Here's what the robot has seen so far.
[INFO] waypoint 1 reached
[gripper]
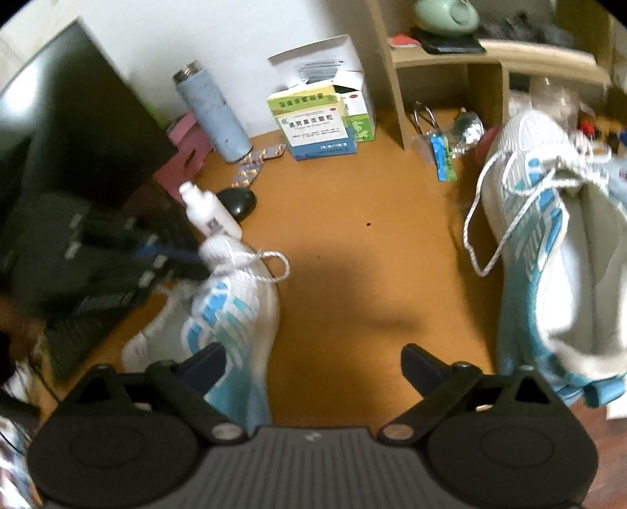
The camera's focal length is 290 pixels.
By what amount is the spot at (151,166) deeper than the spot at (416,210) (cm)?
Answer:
5.7 centimeters
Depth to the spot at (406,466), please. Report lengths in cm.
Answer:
4.3 centimeters
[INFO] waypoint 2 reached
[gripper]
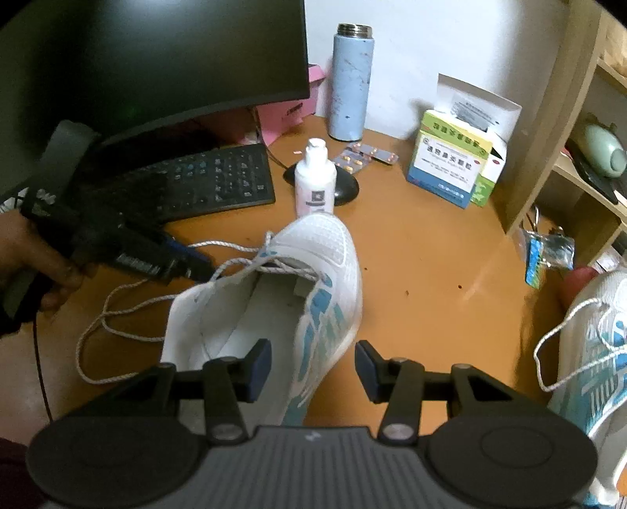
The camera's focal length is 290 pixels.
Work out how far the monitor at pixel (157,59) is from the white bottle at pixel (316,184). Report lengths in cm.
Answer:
25.7 centimeters
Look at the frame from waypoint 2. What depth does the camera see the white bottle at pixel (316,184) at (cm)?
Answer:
29.6 centimeters
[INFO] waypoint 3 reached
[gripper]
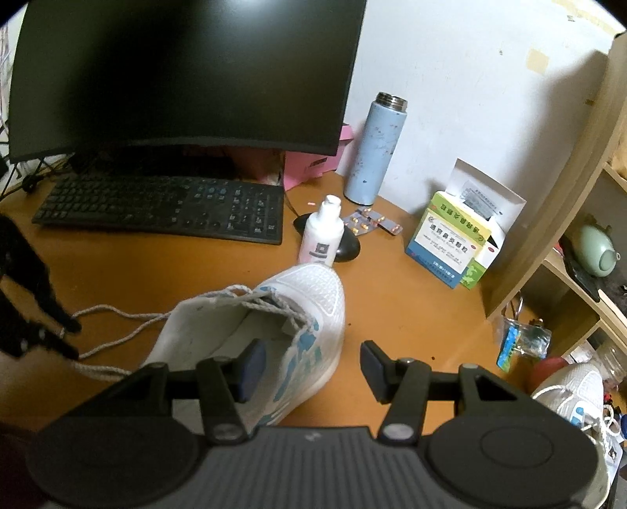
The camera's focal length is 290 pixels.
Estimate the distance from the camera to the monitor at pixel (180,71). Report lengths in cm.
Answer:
28.5 centimeters
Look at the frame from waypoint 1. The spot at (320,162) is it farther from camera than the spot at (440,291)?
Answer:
Yep
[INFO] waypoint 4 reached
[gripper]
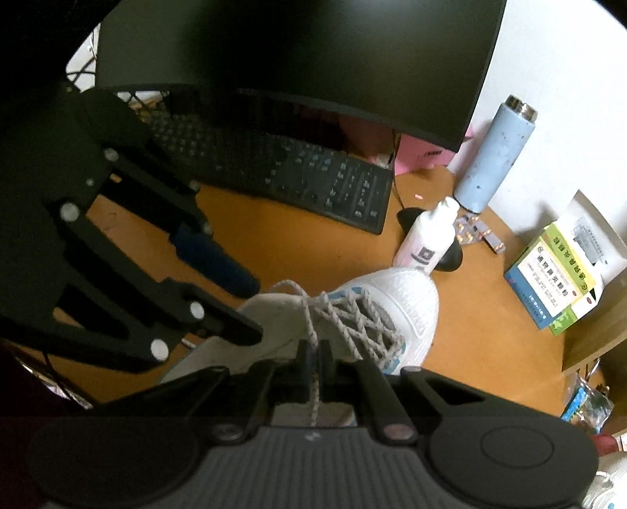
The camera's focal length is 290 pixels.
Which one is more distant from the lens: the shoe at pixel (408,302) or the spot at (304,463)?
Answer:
The shoe at pixel (408,302)
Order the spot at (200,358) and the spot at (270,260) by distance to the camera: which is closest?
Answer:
The spot at (200,358)
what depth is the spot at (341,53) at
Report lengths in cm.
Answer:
26.5 centimeters
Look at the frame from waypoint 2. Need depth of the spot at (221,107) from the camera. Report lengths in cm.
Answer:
31.5 centimeters
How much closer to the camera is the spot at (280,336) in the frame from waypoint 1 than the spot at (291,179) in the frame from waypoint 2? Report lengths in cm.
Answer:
10.1 centimeters
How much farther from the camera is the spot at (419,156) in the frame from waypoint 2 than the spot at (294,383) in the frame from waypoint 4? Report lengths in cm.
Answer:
27.3 centimeters
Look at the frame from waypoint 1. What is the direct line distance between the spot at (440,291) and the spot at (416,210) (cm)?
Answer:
10.8 centimeters
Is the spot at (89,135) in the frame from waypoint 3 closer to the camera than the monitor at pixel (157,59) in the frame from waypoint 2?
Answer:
Nope
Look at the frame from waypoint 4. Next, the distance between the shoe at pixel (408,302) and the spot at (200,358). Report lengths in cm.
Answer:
16.4 centimeters
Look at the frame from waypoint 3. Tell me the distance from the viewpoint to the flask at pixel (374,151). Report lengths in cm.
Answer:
46.2 centimeters
